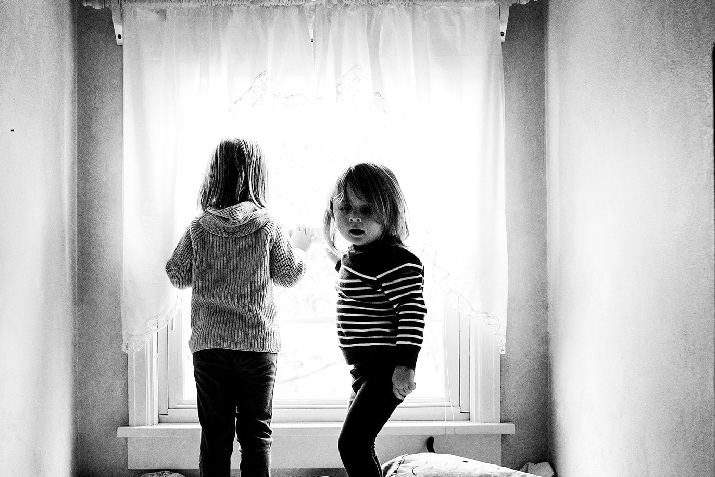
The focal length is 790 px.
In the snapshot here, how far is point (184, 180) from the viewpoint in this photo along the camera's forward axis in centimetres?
261

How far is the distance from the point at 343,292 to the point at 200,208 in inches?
21.0

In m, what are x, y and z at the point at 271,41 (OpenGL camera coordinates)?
(-0.29, 0.66, -2.66)

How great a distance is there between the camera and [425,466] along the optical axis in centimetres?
242

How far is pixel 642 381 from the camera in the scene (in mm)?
1999

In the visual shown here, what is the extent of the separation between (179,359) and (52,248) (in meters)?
0.61

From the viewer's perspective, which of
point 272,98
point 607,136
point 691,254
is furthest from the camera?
point 272,98

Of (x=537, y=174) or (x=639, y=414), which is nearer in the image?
(x=639, y=414)

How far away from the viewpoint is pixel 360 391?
2.21m

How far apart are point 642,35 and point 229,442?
62.2 inches

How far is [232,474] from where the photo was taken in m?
2.72

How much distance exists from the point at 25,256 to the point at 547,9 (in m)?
1.91

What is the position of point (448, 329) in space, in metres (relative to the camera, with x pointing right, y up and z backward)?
(0.32, -0.32, -2.80)

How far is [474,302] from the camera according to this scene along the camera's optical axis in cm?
265

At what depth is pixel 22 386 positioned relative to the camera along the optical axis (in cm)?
211

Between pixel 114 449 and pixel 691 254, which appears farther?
pixel 114 449

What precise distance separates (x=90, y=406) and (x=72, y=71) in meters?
1.16

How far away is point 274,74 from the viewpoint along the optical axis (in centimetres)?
265

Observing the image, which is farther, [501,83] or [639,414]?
[501,83]

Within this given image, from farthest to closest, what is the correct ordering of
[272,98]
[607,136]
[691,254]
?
[272,98], [607,136], [691,254]

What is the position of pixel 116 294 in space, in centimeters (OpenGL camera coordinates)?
(-84, -19, -270)

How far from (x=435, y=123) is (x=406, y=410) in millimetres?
998

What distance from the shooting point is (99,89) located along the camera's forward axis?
2.72m
